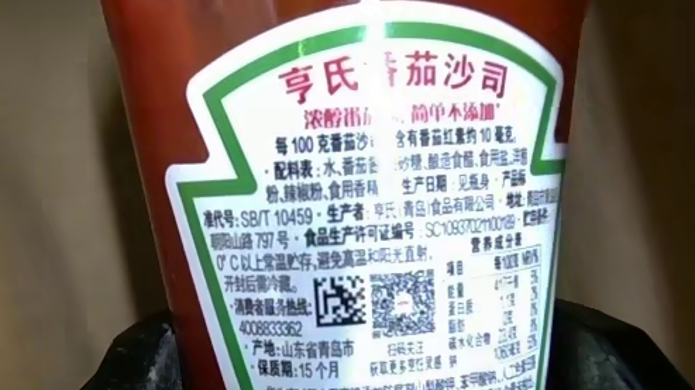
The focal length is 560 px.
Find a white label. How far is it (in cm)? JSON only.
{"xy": [367, 214], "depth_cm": 6.4}
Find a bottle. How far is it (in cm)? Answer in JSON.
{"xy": [348, 95], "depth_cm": 6.2}
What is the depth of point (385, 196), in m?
0.064
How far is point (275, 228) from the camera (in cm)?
6.5
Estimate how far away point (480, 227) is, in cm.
6.6
